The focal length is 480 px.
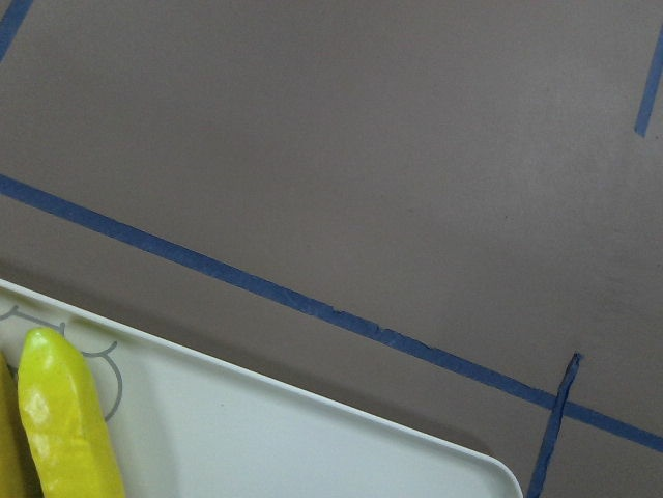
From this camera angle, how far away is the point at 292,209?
29.5cm

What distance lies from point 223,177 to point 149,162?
0.042m

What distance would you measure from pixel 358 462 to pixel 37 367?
0.182 meters

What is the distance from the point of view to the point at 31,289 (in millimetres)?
262

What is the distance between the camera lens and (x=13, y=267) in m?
0.261

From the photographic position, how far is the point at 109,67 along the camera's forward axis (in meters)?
0.281

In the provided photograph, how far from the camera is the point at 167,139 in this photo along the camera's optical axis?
284 mm

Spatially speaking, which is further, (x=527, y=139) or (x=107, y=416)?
(x=527, y=139)

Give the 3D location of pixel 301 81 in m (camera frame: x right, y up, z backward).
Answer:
(-0.019, 0.107, -0.304)

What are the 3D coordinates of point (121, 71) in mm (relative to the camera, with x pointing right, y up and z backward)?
(-123, 106, -282)

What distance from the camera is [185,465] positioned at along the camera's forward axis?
268 mm

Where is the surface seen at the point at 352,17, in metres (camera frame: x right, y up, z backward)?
(0.013, 0.153, -0.314)

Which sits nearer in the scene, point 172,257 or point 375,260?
point 172,257

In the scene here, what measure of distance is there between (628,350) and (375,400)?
0.607 feet

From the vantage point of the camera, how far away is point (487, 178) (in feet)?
1.061

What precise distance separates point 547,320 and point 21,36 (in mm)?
366

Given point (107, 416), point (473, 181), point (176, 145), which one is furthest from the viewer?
point (473, 181)

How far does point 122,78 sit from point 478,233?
0.239 metres

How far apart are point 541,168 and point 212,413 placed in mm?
266

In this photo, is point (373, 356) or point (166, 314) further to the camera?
point (373, 356)

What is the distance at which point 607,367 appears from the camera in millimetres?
329

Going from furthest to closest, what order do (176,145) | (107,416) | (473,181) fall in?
(473,181), (176,145), (107,416)

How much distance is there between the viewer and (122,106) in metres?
0.280
